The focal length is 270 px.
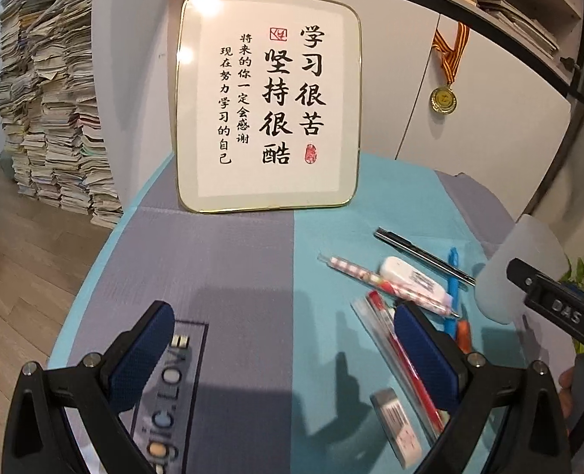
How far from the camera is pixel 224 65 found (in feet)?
0.667

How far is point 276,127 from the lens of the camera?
0.788 ft

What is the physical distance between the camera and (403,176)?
37.4cm

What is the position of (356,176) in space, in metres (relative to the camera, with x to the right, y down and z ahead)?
(0.072, -0.067, 0.282)

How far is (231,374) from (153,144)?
58.2 cm

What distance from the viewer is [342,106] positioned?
249mm

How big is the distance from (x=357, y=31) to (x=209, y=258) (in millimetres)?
284

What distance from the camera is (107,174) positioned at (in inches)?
28.25

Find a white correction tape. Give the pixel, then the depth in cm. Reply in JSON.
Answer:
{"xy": [411, 278], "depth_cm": 21.3}

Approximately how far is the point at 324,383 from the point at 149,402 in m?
0.118

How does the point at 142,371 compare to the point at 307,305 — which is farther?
the point at 307,305

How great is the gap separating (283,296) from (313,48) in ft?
0.790

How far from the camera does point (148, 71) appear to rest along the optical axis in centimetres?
41.6

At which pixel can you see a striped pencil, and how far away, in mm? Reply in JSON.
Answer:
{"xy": [355, 269], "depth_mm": 221}

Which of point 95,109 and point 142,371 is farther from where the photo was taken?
point 95,109

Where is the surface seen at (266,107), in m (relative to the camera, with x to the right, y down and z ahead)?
(-0.024, -0.124, 0.230)

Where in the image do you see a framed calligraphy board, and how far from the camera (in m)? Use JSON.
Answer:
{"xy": [269, 107], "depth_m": 0.231}

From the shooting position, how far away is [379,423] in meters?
0.139

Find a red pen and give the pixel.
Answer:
(404, 360)

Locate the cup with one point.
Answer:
[530,243]

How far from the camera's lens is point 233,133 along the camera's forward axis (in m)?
0.232

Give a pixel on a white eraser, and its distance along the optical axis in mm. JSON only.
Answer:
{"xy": [395, 425], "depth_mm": 130}

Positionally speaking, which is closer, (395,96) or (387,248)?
(387,248)
